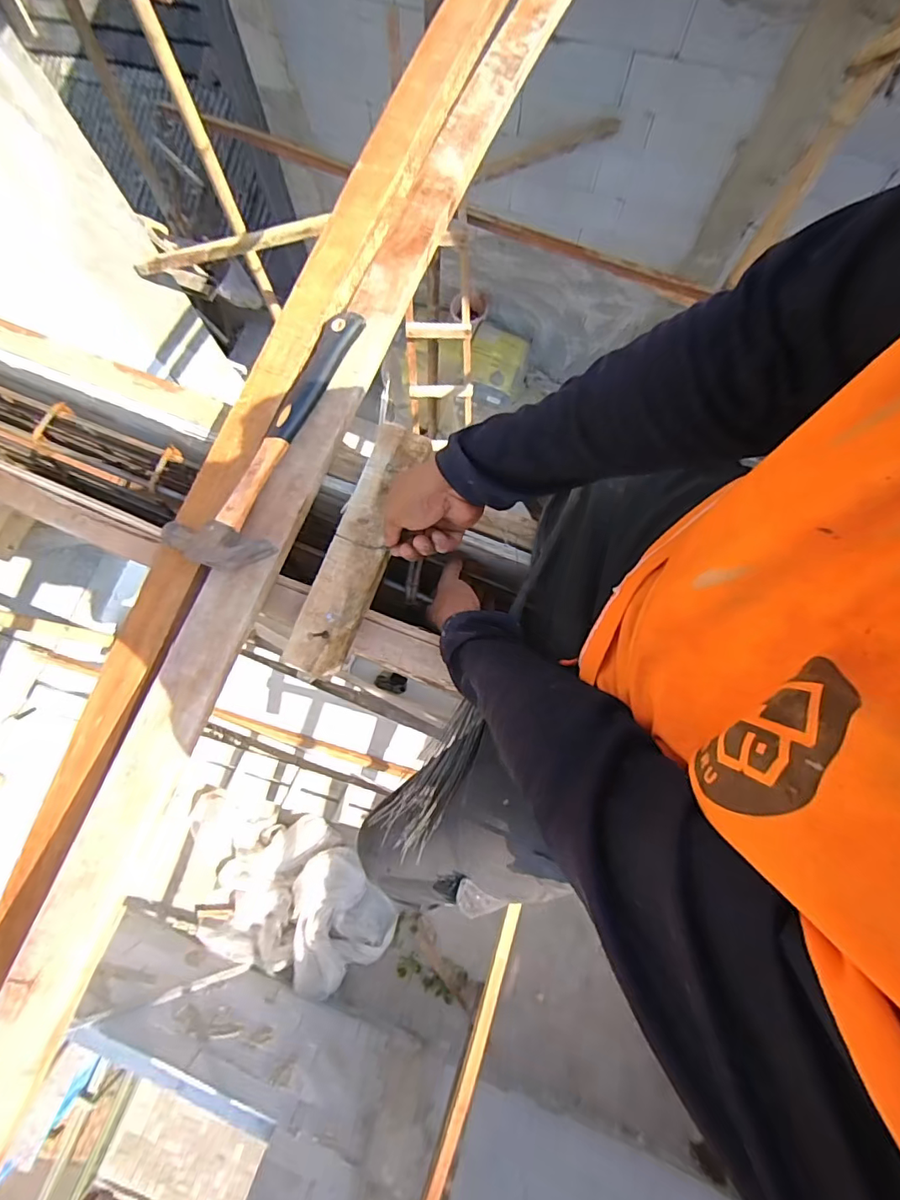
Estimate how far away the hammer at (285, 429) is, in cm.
57.4
